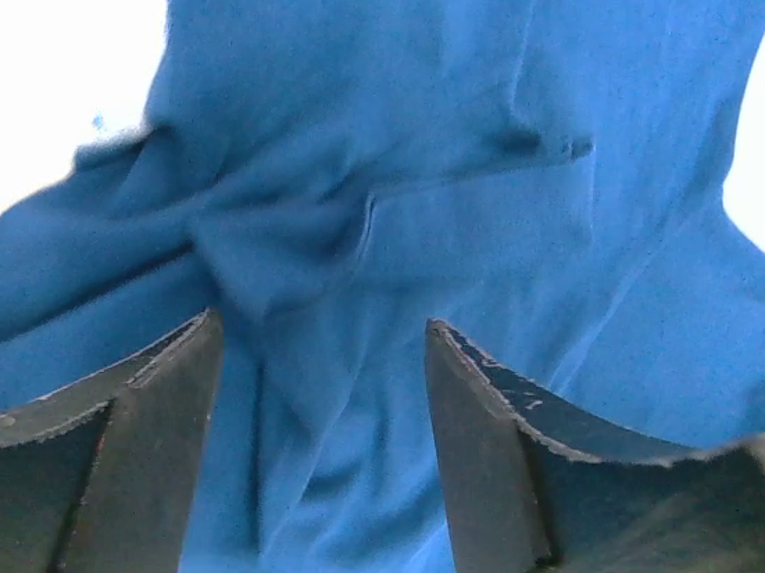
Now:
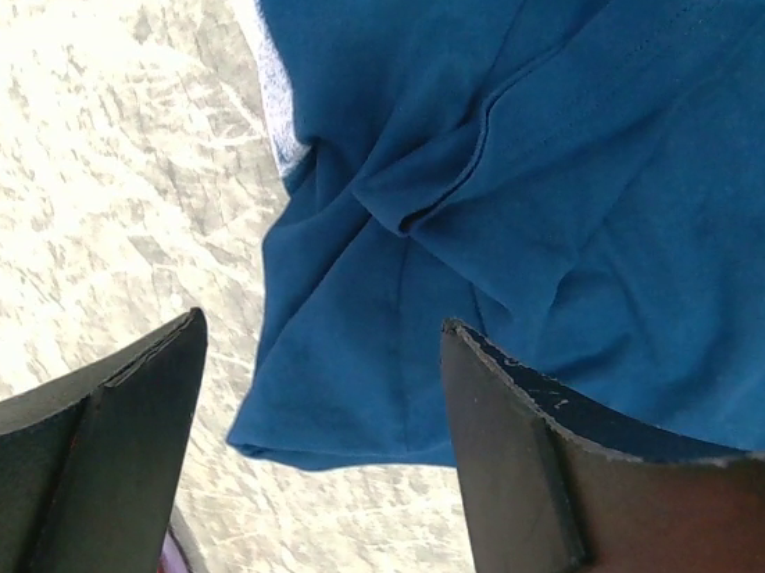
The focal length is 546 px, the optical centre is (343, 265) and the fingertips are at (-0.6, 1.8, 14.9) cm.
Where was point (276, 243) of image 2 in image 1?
[24, 229]
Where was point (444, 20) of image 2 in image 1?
[356, 86]
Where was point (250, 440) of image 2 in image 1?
out of view
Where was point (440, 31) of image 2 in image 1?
[349, 95]
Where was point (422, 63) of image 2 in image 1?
[316, 115]
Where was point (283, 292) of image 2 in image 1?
out of view
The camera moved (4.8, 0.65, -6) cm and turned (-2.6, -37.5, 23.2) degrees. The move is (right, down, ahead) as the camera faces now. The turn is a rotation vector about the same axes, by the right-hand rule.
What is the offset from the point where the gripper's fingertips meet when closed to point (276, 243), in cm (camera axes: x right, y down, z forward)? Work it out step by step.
Match in image 1: (24, 229)
Lens distortion: small
With the camera's turn undone = (24, 229) rotated by (2.6, 37.5, -23.2) degrees = (408, 254)
Disparity in x = 408 − 276 = 132 px
Pixels from centre = 408 − 343 = 65 px
Depth = (focal length × move right − pixels from centre × move ahead) ÷ disparity = (546 × 4.8 − 65 × (-6)) ÷ 132 = (2620.8 − (-390)) ÷ 132 = 3010.8 ÷ 132 = 22.8 cm
Right of the camera = (x − centre x) × depth ÷ focal length = (276 − 343) × 22.8 ÷ 546 = -2.8 cm
Down from the camera = (y − centre y) × depth ÷ focal length = (243 − 265) × 22.8 ÷ 546 = -0.9 cm
Offset = (right, down, depth) − fingertips = (-2.8, -0.9, 22.8) − (-0.6, 1.8, 14.9) = (-2.2, -2.7, 7.9) cm
Between the fingers? no
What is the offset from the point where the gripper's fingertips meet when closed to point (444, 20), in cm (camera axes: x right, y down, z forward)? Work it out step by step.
Match in image 1: (356, 86)
Lens distortion: small
With the camera's turn undone = (356, 86) rotated by (2.6, 37.5, -23.2) degrees = (664, -57)
Disparity in x = 664 − 444 = 220 px
Pixels from centre = 664 − 343 = 321 px
Depth = (focal length × move right − pixels from centre × move ahead) ÷ disparity = (546 × 4.8 − 321 × (-6)) ÷ 220 = (2620.8 − (-1926)) ÷ 220 = 4546.8 ÷ 220 = 20.7 cm
Right of the camera = (x − centre x) × depth ÷ focal length = (444 − 343) × 20.7 ÷ 546 = 3.8 cm
Down from the camera = (y − centre y) × depth ÷ focal length = (20 − 265) × 20.7 ÷ 546 = -9.3 cm
Offset = (right, down, depth) − fingertips = (3.8, -9.3, 20.7) − (-0.6, 1.8, 14.9) = (4.4, -11.1, 5.8) cm
Between the fingers? no
